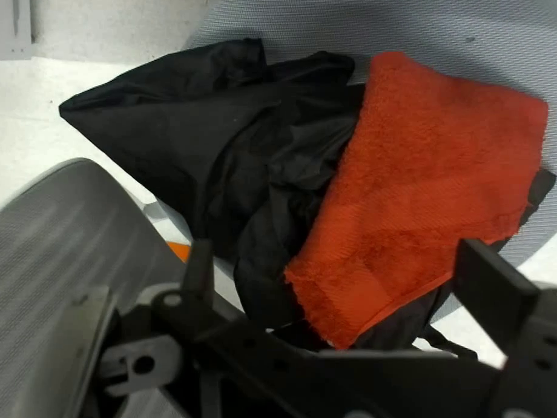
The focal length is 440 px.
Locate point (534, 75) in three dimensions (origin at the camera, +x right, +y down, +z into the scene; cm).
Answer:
(27.0, -14.2, 48.5)

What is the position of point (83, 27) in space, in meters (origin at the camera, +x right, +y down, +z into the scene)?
(-0.450, -0.420, 1.006)

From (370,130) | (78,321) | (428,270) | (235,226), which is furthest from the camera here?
(235,226)

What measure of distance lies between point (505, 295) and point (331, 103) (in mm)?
330

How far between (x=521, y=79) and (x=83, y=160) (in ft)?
1.508

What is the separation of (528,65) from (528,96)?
0.128 ft

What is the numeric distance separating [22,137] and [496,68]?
3.496 ft

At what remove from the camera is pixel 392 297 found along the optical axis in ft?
1.513

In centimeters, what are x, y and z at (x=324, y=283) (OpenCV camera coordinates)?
(4.3, 7.1, 42.5)

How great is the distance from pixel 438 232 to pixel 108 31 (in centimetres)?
89.9

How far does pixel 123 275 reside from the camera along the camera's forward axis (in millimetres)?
421

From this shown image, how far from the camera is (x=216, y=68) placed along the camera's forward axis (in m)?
0.478

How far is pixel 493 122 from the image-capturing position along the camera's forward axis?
1.409ft

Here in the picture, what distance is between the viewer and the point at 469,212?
0.442 meters

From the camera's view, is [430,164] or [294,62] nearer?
[430,164]

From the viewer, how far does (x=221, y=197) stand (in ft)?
1.635

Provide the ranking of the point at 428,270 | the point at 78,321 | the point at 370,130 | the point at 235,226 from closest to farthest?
the point at 78,321
the point at 370,130
the point at 428,270
the point at 235,226

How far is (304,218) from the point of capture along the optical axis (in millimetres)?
444

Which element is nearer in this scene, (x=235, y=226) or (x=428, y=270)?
(x=428, y=270)

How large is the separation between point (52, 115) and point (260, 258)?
852mm

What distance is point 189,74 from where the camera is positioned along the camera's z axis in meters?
0.482

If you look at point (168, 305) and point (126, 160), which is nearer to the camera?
point (168, 305)

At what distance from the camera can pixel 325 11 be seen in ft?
1.577
